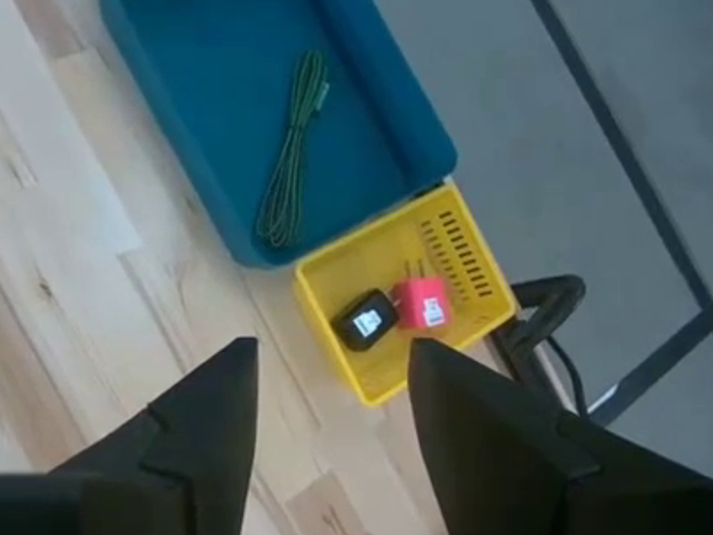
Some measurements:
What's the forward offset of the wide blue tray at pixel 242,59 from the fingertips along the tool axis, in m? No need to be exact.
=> about 0.40 m
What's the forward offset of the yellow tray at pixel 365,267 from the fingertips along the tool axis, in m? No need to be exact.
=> about 0.34 m
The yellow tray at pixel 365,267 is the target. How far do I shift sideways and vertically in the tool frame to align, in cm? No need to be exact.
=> right by 5 cm, down by 12 cm
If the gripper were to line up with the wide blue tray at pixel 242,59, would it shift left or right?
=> left
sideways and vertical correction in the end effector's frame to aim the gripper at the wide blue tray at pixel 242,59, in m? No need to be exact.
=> left by 0.05 m, up by 0.04 m
